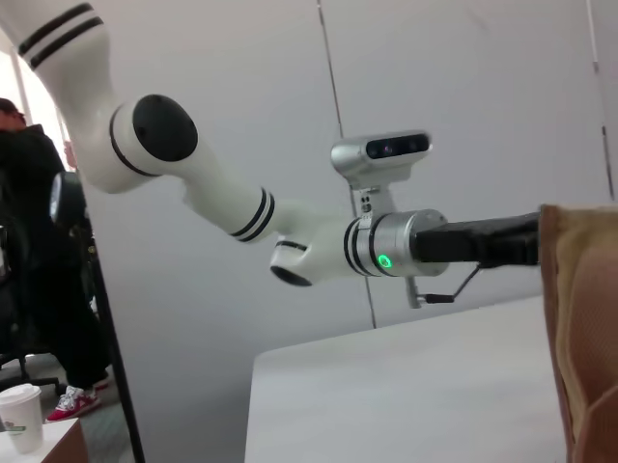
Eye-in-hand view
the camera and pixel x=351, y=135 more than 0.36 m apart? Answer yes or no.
Yes
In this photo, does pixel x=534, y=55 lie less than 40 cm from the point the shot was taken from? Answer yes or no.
No
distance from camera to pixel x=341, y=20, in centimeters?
Estimated at 85.4 cm.
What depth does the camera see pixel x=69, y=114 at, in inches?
Estimated at 18.8 in.
